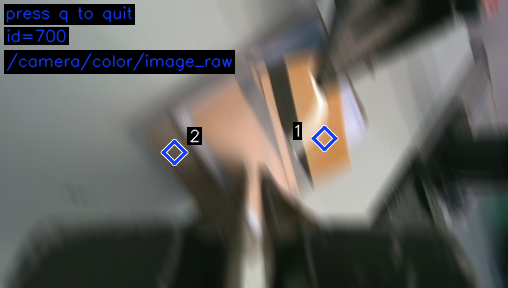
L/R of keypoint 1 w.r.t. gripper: Right
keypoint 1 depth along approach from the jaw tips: 3.8 cm
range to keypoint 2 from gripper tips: 4.5 cm
